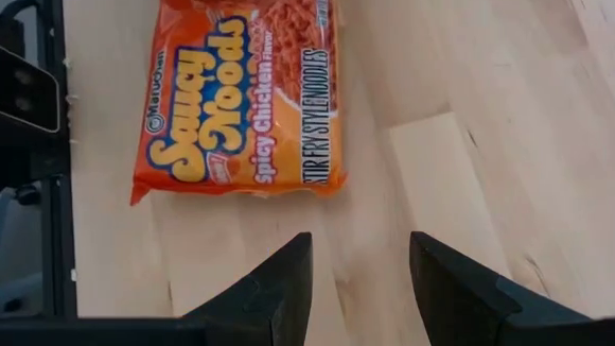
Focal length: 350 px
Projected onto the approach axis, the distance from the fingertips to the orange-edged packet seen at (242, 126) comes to 3 in.
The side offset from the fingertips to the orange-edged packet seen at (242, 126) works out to 2 in left.
